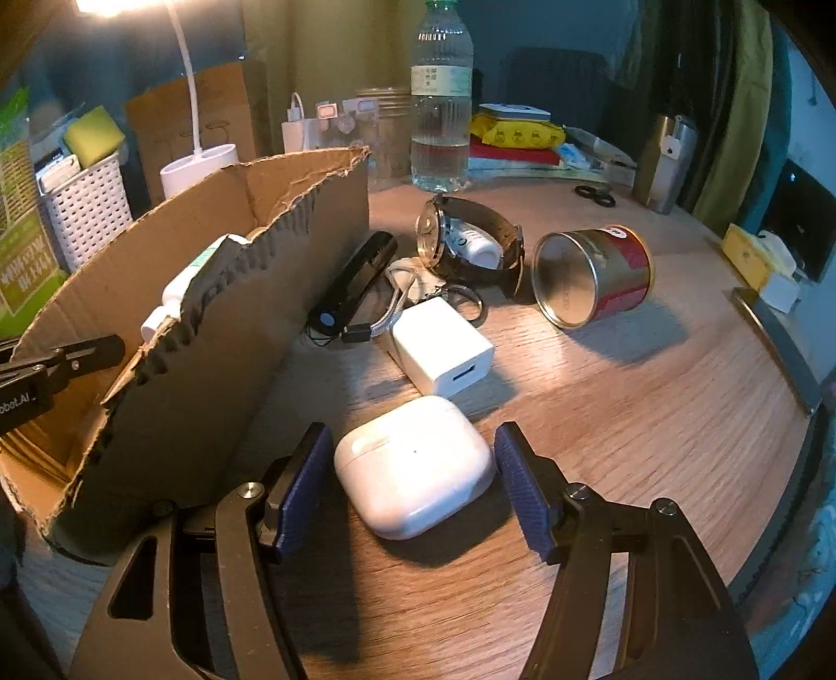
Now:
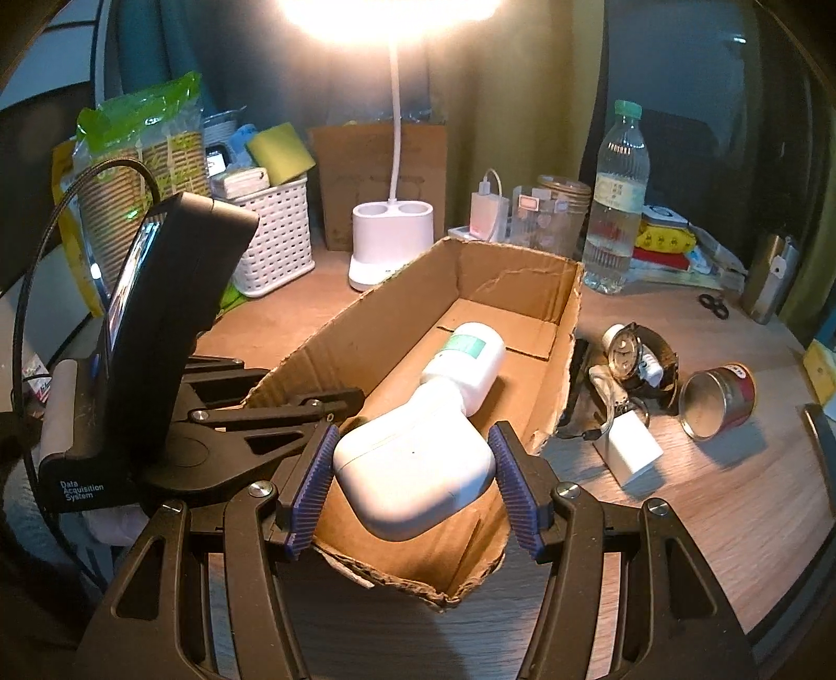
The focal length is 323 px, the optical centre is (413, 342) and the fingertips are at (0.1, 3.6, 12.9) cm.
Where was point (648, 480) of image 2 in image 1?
[485, 392]
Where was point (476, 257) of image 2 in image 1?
[263, 176]
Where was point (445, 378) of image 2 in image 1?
[173, 298]
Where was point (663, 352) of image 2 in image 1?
[500, 228]
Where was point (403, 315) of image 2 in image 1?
[172, 250]
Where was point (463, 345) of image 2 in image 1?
[199, 259]
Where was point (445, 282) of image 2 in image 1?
[234, 211]
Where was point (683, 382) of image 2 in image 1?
[532, 258]
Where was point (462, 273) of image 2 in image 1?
[254, 198]
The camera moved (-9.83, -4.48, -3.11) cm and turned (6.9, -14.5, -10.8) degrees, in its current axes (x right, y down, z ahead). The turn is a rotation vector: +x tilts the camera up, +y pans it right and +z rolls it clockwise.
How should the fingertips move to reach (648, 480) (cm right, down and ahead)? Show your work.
Same point in image 1: (485, 392)
Lens distortion: too large to triangulate
Depth ≈ 16.1 cm
Right of the camera ≈ 16.0 cm
Down from the camera ≈ 9.4 cm
Offset = (right, down, depth) − fingertips = (16.0, 9.4, 16.1) − (0.1, 3.6, 12.9) = (15.9, 5.8, 3.2) cm
If I closed now, would that point be between the fingertips? no
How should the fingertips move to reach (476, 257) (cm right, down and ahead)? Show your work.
Same point in image 1: (263, 176)
Lens distortion: too large to triangulate
Depth ≈ 28.8 cm
Right of the camera ≈ 5.8 cm
Down from the camera ≈ -7.9 cm
Offset = (right, down, depth) − fingertips = (5.8, -7.9, 28.8) − (0.1, 3.6, 12.9) = (5.7, -11.5, 15.9) cm
If I closed now, would that point be between the fingertips? no
